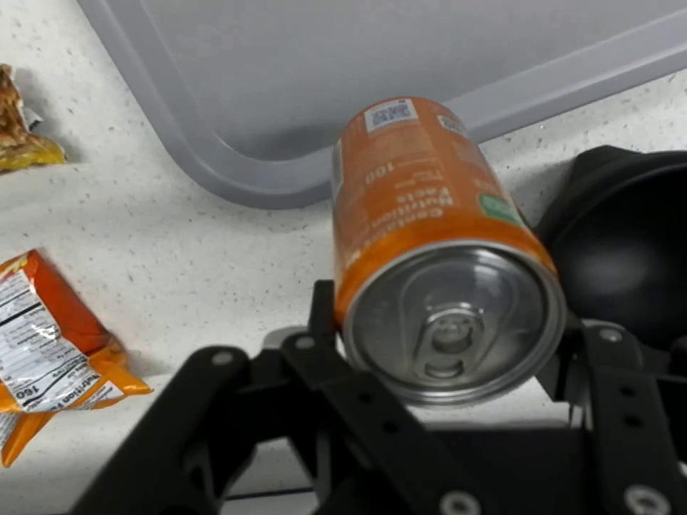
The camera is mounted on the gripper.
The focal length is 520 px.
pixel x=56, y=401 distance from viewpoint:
29.6 cm
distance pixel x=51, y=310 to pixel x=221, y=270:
9.9 cm
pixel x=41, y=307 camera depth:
29.5 cm
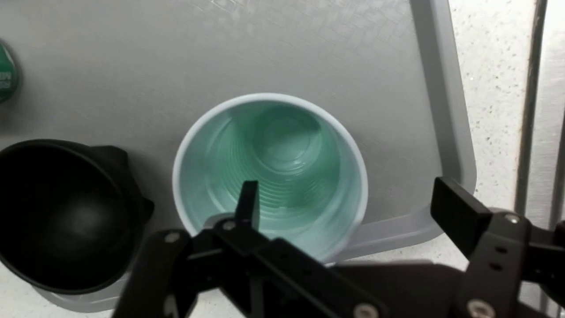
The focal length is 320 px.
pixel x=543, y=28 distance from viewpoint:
23.3 cm
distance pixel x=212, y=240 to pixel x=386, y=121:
18.8 cm
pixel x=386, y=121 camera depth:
25.8 cm
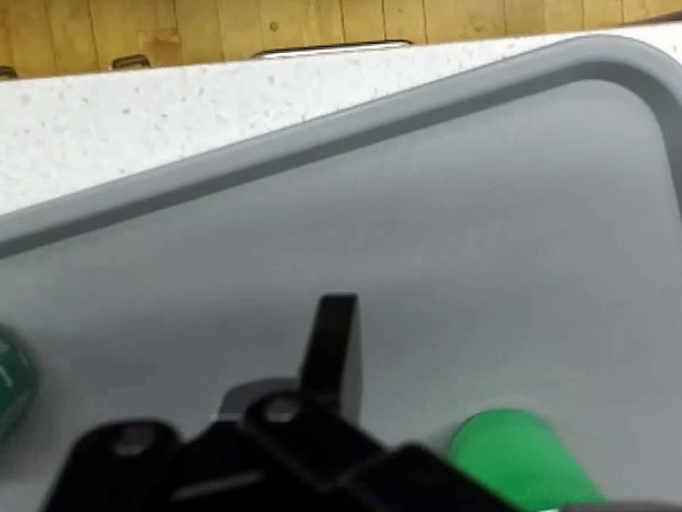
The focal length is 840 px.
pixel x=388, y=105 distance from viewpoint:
36.5 cm
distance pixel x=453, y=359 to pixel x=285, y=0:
90.3 cm
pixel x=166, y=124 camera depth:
38.5 cm
